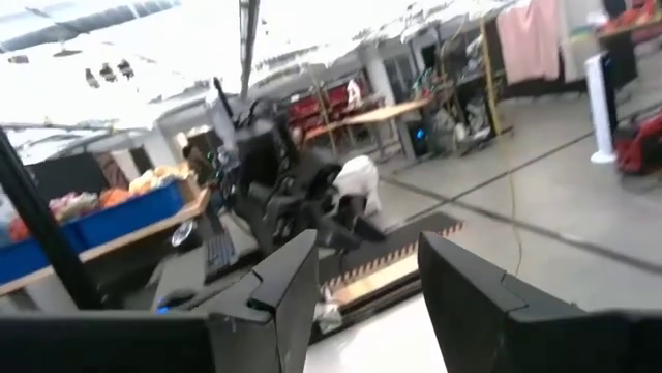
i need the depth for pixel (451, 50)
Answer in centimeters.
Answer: Looks like 403.4 centimeters.
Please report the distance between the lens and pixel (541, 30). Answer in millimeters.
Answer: I'd say 3752 millimeters.
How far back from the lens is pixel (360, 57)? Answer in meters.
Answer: Around 4.711 meters.
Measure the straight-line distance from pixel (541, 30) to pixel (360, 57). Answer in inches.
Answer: About 86.4 inches.
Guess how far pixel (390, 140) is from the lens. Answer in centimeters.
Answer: Its depth is about 465.9 centimeters.
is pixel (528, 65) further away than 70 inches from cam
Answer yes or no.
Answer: Yes
